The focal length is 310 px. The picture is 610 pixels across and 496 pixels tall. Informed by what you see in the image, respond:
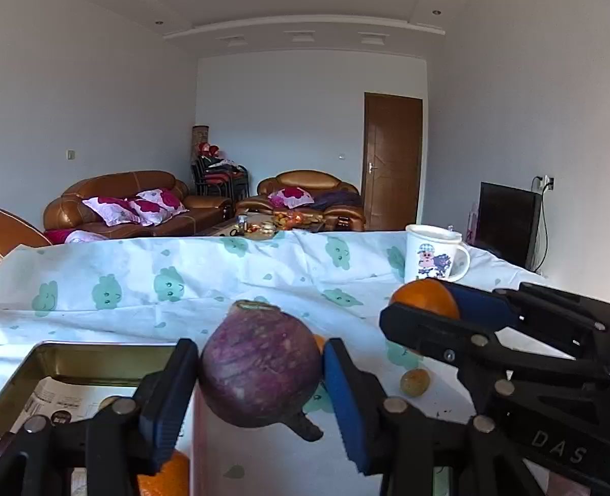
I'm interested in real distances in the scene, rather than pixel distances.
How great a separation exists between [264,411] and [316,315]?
28.5cm

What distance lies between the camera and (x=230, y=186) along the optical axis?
4.069 m

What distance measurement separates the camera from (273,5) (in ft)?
9.404

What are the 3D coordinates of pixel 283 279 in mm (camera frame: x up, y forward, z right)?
(-48, 473, -33)

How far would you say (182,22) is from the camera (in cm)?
296.0

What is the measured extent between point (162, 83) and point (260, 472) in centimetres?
445.0

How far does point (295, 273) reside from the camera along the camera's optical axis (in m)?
0.484

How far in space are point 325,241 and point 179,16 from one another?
3919 mm

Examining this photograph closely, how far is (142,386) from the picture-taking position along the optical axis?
0.256 feet

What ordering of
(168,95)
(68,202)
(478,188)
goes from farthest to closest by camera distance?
(168,95) > (478,188) > (68,202)

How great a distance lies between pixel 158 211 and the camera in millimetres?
2680

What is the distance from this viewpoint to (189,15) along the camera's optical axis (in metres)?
2.837

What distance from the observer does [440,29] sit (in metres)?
2.901

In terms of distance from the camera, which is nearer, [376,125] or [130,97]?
[130,97]

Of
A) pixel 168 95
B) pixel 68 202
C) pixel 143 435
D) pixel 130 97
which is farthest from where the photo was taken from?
pixel 168 95

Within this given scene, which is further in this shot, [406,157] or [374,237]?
[406,157]

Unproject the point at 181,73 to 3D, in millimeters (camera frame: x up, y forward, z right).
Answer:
(2647, 3839, -1730)

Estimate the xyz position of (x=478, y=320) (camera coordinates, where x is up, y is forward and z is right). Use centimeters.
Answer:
(-3.5, 13.9, 9.0)

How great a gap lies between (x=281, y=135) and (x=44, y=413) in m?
4.570

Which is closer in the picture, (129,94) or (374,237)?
(374,237)

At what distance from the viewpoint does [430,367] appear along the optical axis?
0.280m

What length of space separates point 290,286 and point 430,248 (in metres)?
0.227

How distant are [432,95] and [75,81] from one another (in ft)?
14.347
